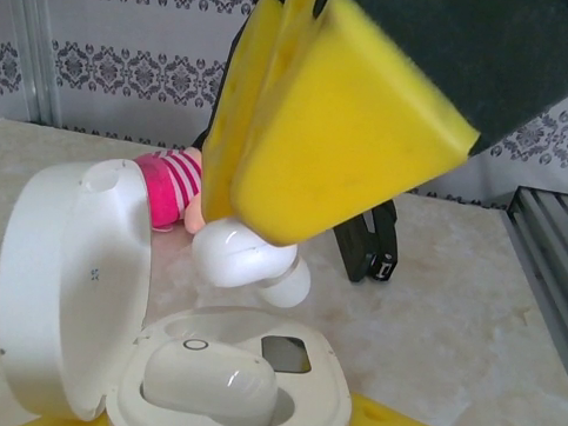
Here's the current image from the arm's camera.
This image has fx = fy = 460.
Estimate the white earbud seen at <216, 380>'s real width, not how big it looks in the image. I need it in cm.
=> 1.2 centimeters
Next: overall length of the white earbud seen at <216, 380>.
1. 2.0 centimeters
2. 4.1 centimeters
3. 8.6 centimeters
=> 1
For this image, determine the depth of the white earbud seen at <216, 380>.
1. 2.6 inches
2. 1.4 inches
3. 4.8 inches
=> 1
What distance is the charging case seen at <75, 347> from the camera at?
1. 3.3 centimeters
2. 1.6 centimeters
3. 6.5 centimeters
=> 3
